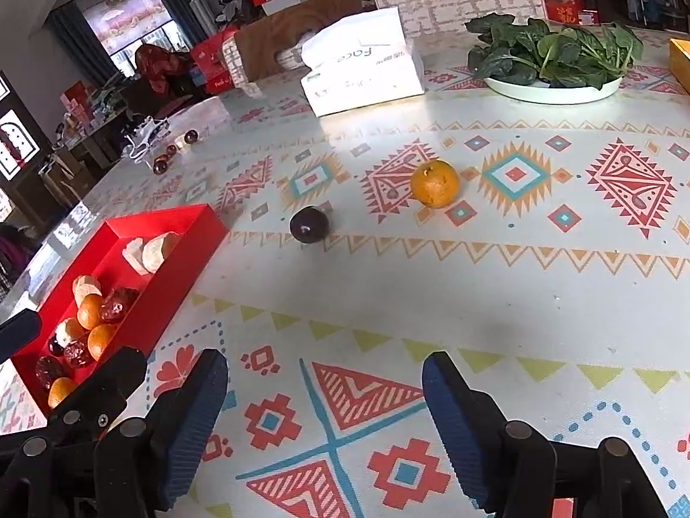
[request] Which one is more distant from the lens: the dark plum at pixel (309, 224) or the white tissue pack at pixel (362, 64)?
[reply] white tissue pack
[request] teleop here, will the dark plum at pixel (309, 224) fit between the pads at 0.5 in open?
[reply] No.
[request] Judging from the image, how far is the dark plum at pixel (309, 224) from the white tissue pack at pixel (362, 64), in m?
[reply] 0.233
